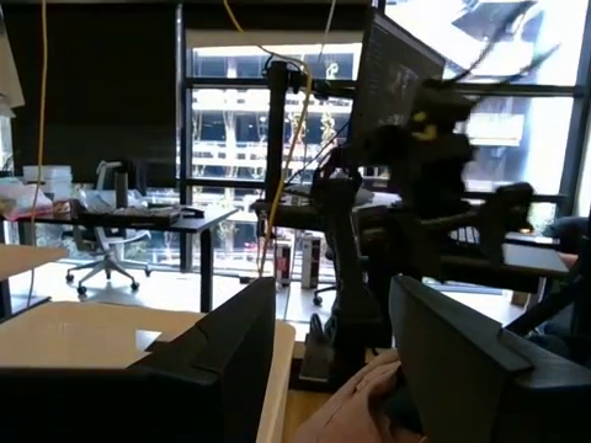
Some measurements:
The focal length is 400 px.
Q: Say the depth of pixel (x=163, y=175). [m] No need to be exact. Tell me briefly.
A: Maybe 3.2 metres.
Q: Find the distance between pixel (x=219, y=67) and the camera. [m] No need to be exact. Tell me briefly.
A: 3.1 metres.
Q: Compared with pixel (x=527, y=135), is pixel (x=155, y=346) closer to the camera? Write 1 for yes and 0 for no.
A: 1
